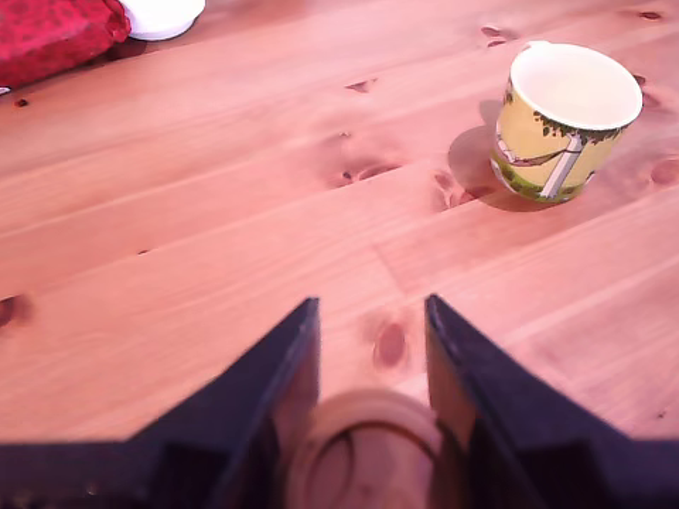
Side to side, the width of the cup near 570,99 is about 7.2 centimetres.
